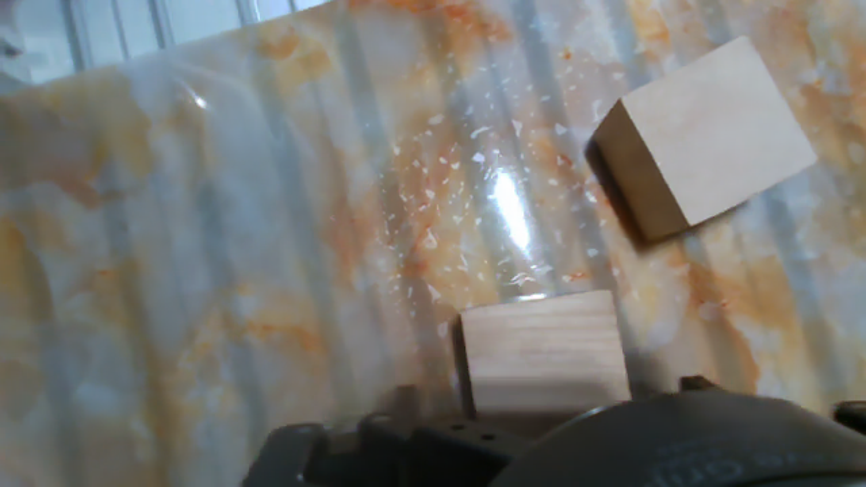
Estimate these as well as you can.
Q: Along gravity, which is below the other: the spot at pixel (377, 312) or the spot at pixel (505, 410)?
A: the spot at pixel (377, 312)
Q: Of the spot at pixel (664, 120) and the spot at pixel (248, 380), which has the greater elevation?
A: the spot at pixel (664, 120)
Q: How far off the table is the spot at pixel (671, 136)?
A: 2.4 inches
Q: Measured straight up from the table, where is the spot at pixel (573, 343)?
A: 2.4 inches
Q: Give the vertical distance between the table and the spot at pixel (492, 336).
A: 2.3 inches
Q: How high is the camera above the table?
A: 11.9 inches
